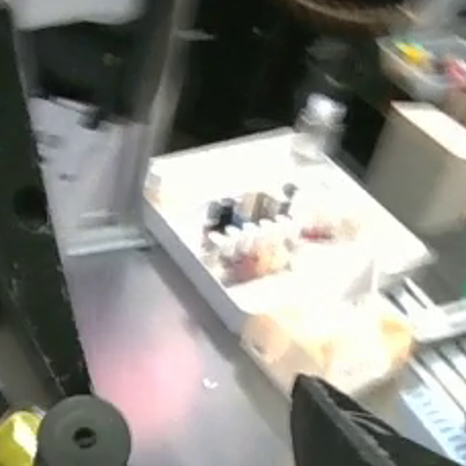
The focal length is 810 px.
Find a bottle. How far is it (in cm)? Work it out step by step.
Pixel: (321, 115)
Opposite edges: (308, 162), (327, 97)
Size in the image = sqrt((327 - 308)^2 + (162 - 97)^2) = 68 px
True size: about 8.1 cm
Depth = focal length * true size / size in the image = 810 * 8.1 / 68 = 96.5 cm
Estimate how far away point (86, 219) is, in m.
0.891
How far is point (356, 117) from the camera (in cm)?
260.6
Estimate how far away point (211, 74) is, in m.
2.208
